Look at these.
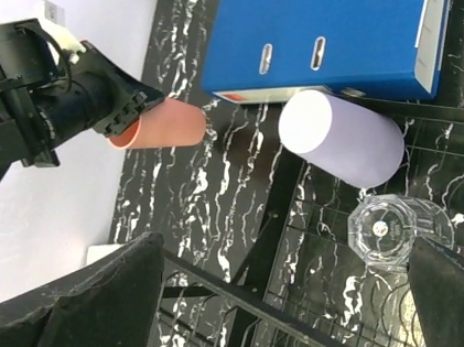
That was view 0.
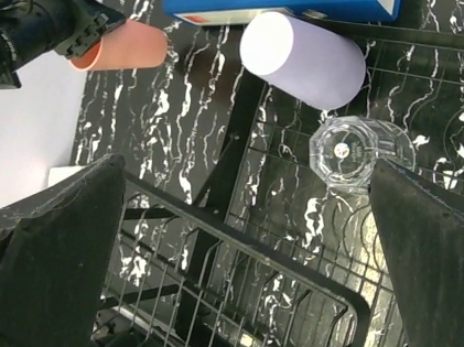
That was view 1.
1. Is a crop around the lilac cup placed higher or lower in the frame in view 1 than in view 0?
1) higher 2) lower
1)
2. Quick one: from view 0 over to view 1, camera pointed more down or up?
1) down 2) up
1)
